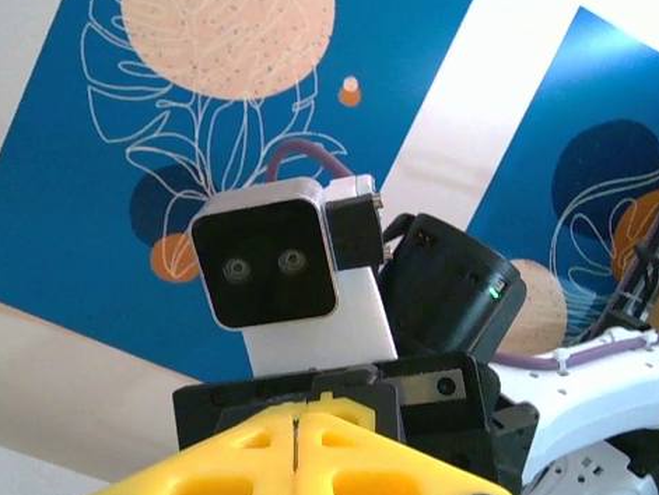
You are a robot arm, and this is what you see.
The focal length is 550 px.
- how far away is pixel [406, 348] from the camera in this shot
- Roughly 0.242 m from the viewpoint.
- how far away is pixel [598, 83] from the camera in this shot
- Roughly 0.702 m from the viewpoint.
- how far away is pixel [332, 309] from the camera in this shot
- Roughly 0.174 m from the viewpoint.
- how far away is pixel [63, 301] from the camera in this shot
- Roughly 0.630 m from the viewpoint.
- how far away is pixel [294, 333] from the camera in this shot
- Roughly 0.189 m from the viewpoint.
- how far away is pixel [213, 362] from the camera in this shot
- Roughly 0.680 m from the viewpoint.
